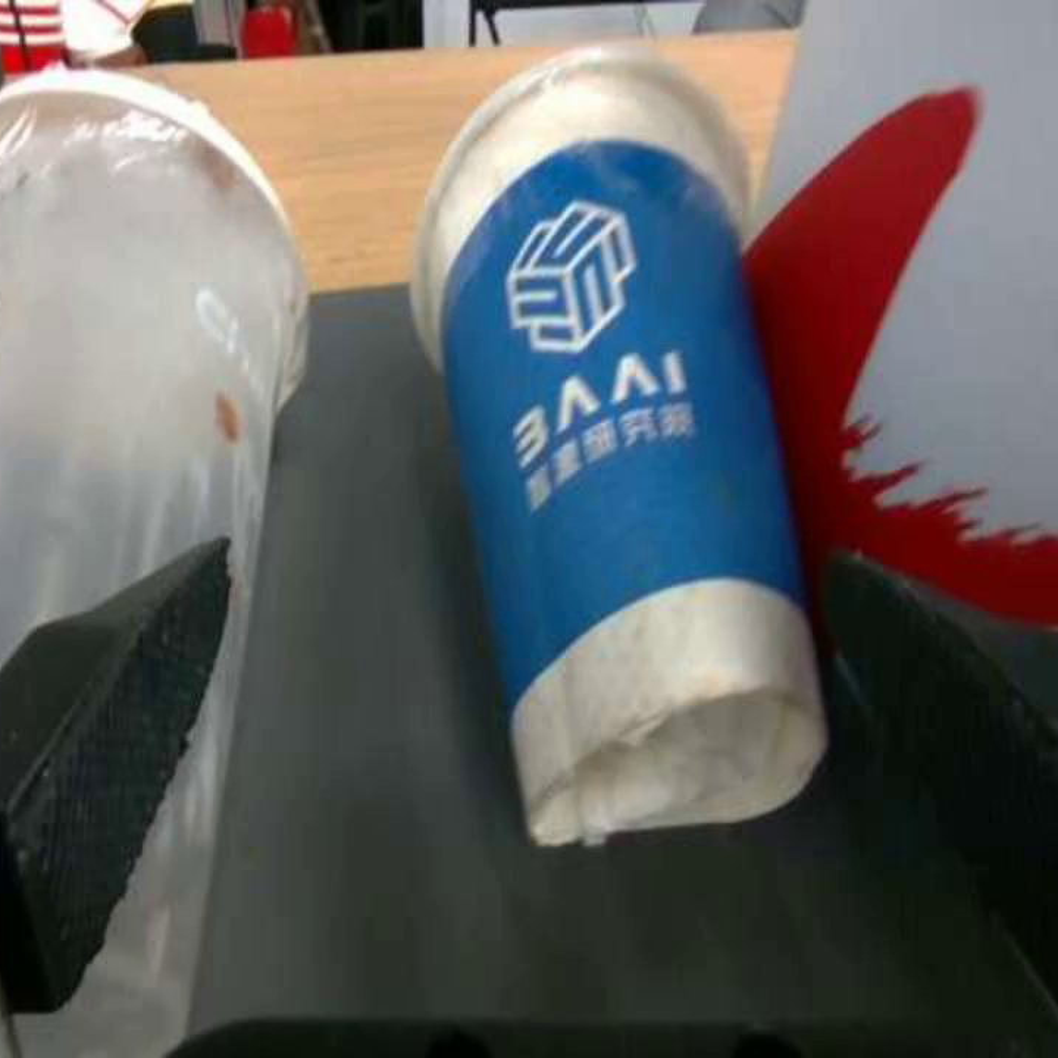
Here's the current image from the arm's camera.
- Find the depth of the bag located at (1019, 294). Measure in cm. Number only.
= 10.8
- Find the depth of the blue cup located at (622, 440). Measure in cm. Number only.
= 12.8
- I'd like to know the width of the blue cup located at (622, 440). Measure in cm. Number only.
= 6.5
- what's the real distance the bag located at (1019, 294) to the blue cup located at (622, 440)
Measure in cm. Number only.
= 6.1
